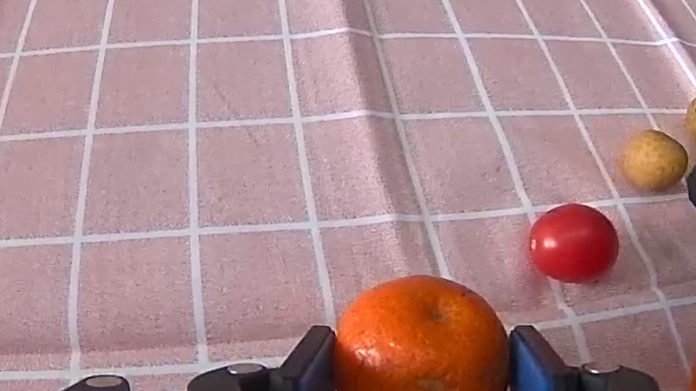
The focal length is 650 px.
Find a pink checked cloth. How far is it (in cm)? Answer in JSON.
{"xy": [80, 131], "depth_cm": 21.2}
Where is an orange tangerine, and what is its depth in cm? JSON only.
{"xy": [422, 362], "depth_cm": 13.0}
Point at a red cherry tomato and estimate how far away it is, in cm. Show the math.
Location: (574, 243)
Edges: (528, 243), (619, 243)
Apparent size = 619 - 528 = 91 px
True size ≈ 3.1 cm
Depth = focal length × true size / apparent size = 650 × 3.1 / 91 = 22.1 cm
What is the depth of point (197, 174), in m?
0.213
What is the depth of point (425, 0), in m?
0.298
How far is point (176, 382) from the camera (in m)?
0.170
